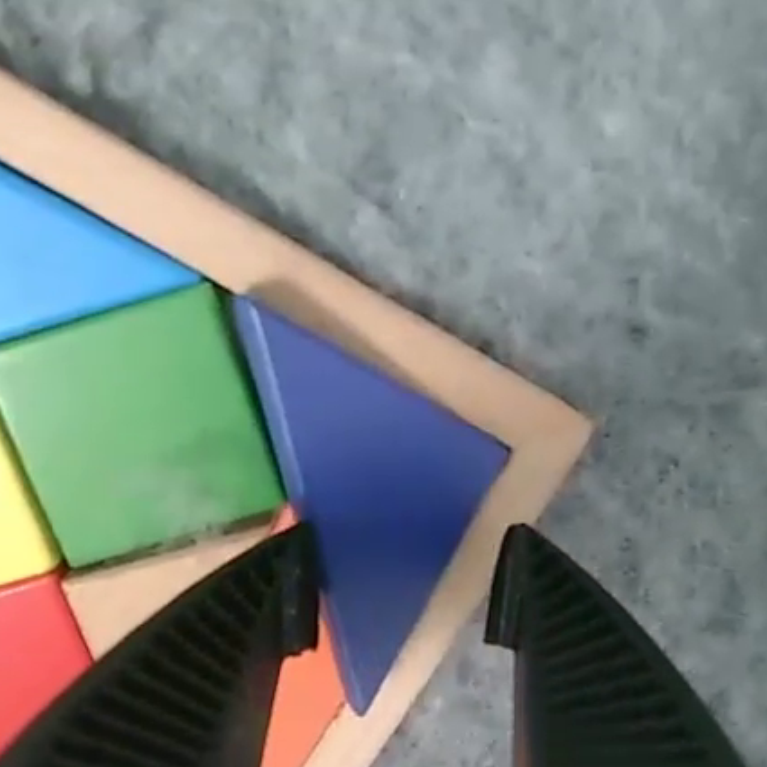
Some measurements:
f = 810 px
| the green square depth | 11.9 centimetres |
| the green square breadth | 3.5 centimetres |
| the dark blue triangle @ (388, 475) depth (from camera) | 12.4 centimetres |
